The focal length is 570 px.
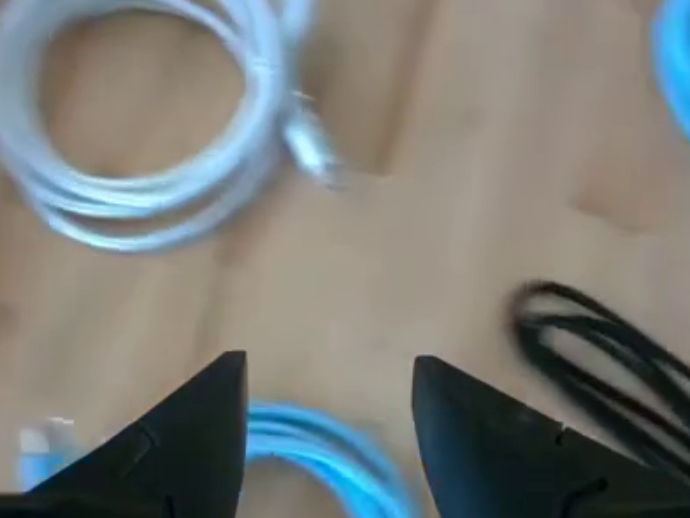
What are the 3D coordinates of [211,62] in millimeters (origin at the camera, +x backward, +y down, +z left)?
(-285, -100, 68)

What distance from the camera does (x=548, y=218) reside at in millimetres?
288

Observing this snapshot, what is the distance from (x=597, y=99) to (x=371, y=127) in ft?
0.393

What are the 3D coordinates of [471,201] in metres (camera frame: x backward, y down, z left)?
(-0.285, -0.028, -0.060)

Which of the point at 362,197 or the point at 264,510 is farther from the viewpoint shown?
the point at 362,197

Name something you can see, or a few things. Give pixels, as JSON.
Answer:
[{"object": "blue cable", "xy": [327, 459]}]

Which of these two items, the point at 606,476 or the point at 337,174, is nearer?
the point at 606,476

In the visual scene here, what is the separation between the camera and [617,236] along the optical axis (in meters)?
0.291

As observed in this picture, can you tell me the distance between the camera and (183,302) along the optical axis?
25.0cm

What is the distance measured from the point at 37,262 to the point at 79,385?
0.060 metres

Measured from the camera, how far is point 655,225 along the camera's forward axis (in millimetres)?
295

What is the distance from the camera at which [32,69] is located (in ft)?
0.883

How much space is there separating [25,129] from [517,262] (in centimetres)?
23.9

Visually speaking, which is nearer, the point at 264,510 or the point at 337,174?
the point at 264,510

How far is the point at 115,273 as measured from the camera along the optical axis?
249 millimetres

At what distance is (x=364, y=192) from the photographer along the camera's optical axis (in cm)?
27.8

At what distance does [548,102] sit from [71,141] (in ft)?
0.787

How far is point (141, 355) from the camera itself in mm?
241
